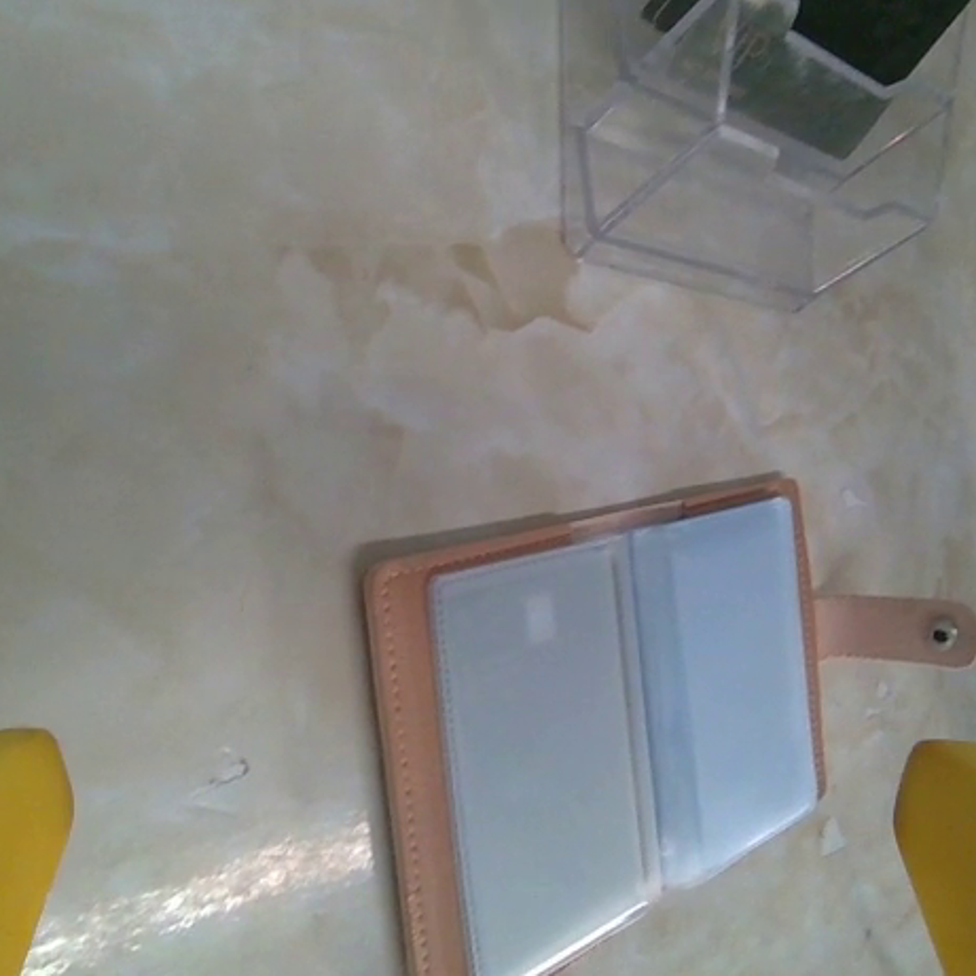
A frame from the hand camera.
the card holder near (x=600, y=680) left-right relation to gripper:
Right.
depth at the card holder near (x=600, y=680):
20.3 centimeters.
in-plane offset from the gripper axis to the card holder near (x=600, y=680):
Right by 2.9 centimeters / down by 6.2 centimeters.
